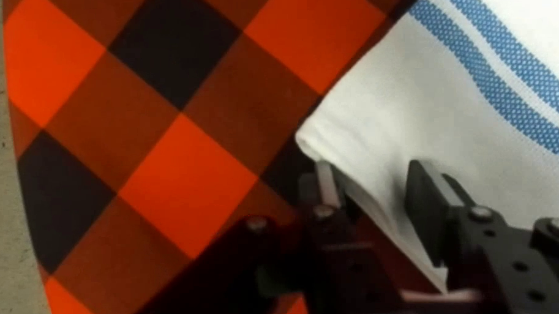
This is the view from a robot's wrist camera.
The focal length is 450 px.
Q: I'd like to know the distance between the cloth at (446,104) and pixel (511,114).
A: 0.9 inches.
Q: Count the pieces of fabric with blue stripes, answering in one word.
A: One
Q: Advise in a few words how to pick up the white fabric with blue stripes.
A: Pinch it by the corner
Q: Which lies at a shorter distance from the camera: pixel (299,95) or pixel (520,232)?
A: Pixel (520,232).
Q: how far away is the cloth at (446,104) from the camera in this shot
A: 6.4 inches.
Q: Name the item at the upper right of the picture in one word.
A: Towel
